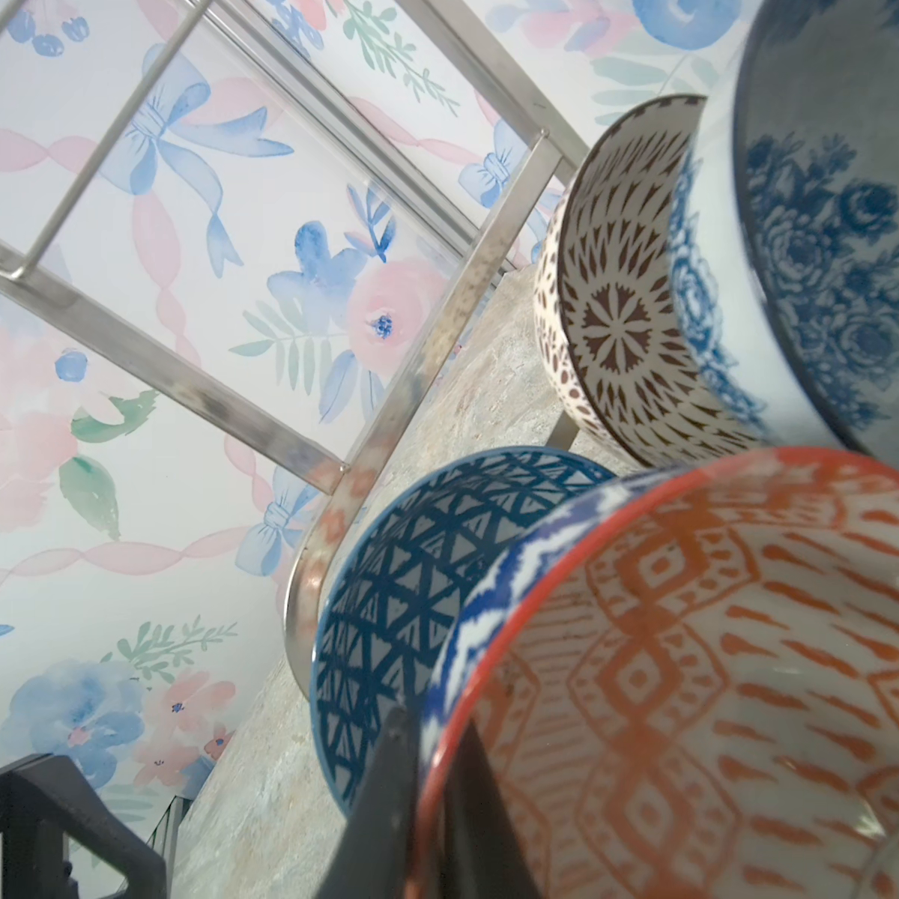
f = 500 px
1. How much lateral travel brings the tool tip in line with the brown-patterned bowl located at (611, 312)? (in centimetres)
Right 6.8 cm.
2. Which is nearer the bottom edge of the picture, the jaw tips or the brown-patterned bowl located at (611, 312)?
The jaw tips.
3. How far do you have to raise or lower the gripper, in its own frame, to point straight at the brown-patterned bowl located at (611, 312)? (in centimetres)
Up 4.5 cm.
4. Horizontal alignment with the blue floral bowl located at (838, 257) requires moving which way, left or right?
Right.
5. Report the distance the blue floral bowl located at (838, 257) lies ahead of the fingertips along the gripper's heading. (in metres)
0.097 m.
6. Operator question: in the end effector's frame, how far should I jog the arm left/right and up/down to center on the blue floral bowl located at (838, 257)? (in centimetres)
Right 11.9 cm and up 6.9 cm.
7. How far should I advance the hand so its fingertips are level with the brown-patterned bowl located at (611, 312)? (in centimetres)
13.8 cm.
